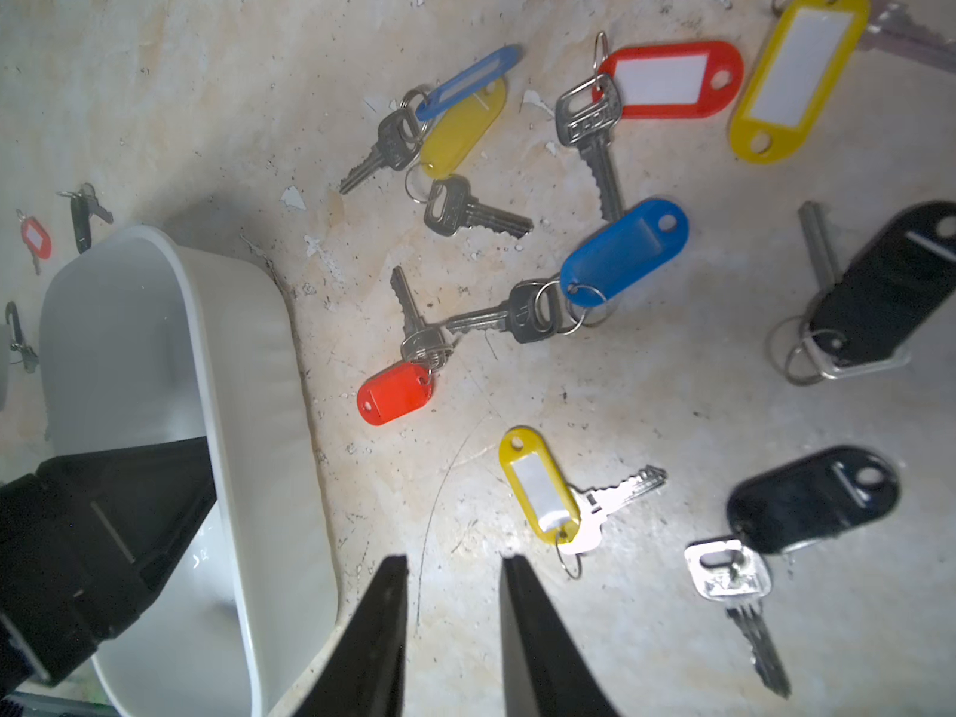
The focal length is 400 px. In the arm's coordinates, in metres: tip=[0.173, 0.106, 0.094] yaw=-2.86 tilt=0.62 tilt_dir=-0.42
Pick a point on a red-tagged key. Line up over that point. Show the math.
Red-tagged key: pixel (397, 392)
Spot straight below the gripper: (535, 466)
Offset right in the picture ≈ -0.070 m
Offset up in the picture ≈ 0.023 m
Picture right, in the arm's axes = (cos(yaw), sin(yaw)) = (cos(-2.86), sin(-2.86)) = (-0.961, -0.278)
Picture up, in the arm's axes = (-sin(yaw), cos(yaw)) = (0.278, -0.961)
Move = offset right × picture right + offset up × picture up = -0.070 × (-0.961, -0.278) + 0.023 × (0.278, -0.961) = (0.074, -0.003) m
Target = tip + move = (0.173, 0.106) + (0.074, -0.003) = (0.247, 0.103) m
Distance to move = √(0.074² + (-0.003)²) = 0.074 m
Lined up before the move (within 0.02 m)? 0.074 ≥ 0.02, so no
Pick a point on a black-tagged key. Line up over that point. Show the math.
Black-tagged key: pixel (836, 491)
Spot straight below the gripper: (535, 466)
Offset right in the picture ≈ 0.096 m
Offset up in the picture ≈ 0.008 m (as if seen from straight overhead; perspective puts the point's pixel below the landing spot)
Picture right, in the arm's axes = (cos(yaw), sin(yaw)) = (cos(-2.86), sin(-2.86)) = (-0.961, -0.278)
Picture up, in the arm's axes = (-sin(yaw), cos(yaw)) = (0.278, -0.961)
Move = offset right × picture right + offset up × picture up = 0.096 × (-0.961, -0.278) + 0.008 × (0.278, -0.961) = (-0.090, -0.034) m
Target = tip + move = (0.173, 0.106) + (-0.090, -0.034) = (0.083, 0.072) m
Distance to move = √((-0.090)² + (-0.034)²) = 0.096 m
Lined up before the move (within 0.02 m)? 0.096 ≥ 0.02, so no
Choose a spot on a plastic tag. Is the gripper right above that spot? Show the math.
Plastic tag: pixel (640, 242)
Spot straight below the gripper: (535, 466)
Offset right in the picture ≈ 0.036 m
Offset up in the picture ≈ 0.084 m
Picture right, in the arm's axes = (cos(yaw), sin(yaw)) = (cos(-2.86), sin(-2.86)) = (-0.961, -0.278)
Picture up, in the arm's axes = (-sin(yaw), cos(yaw)) = (0.278, -0.961)
Move = offset right × picture right + offset up × picture up = 0.036 × (-0.961, -0.278) + 0.084 × (0.278, -0.961) = (-0.011, -0.091) m
Target = tip + move = (0.173, 0.106) + (-0.011, -0.091) = (0.162, 0.015) m
Distance to move = √((-0.011)² + (-0.091)²) = 0.092 m
Lined up (within 0.02 m)? 0.092 ≥ 0.02, so no
